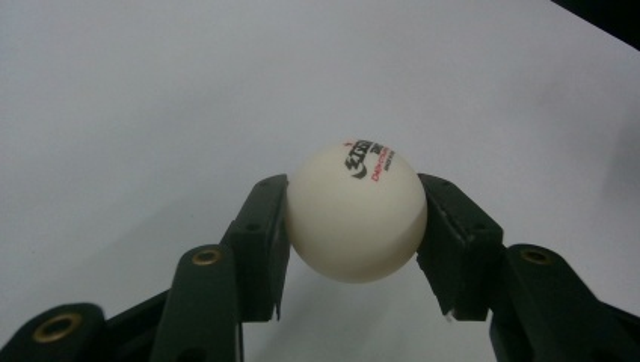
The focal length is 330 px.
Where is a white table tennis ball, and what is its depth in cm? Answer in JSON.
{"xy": [356, 199], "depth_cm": 6.8}
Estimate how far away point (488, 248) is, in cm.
6.2
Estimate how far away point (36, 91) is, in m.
0.169
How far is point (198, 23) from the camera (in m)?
0.221
